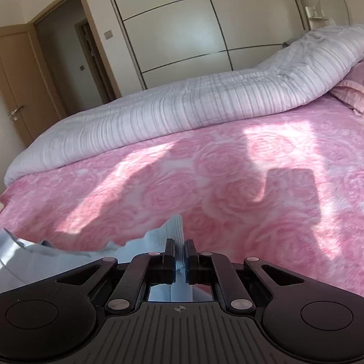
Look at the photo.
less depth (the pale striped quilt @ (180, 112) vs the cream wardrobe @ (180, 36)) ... pale striped quilt
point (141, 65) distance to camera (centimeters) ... 177
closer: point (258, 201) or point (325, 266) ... point (325, 266)
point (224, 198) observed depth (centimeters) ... 32
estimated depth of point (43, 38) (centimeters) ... 207
